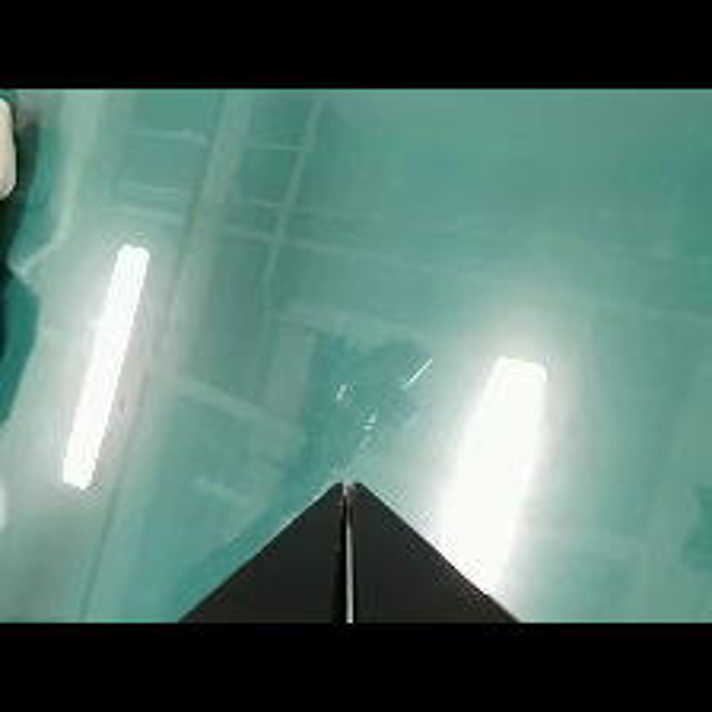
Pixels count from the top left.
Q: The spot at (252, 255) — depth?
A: 22.0 inches
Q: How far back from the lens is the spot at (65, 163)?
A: 27.1 inches
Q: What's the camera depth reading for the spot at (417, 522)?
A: 18.3 inches
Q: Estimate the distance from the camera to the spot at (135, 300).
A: 24.5 inches
